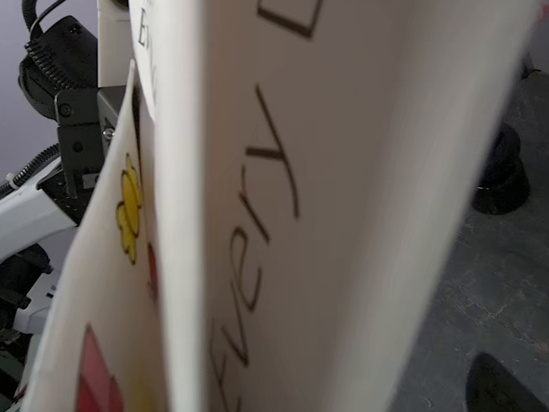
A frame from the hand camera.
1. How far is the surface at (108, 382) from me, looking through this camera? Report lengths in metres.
Roughly 0.083 metres.
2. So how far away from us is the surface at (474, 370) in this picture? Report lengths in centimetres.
Roughly 9.7 centimetres.
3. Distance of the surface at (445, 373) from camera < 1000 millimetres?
Yep.
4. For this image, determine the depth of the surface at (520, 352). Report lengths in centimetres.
Roughly 49.0 centimetres.
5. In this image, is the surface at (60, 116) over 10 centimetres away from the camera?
Yep.
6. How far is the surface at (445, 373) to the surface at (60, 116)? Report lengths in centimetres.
Roughly 49.2 centimetres.
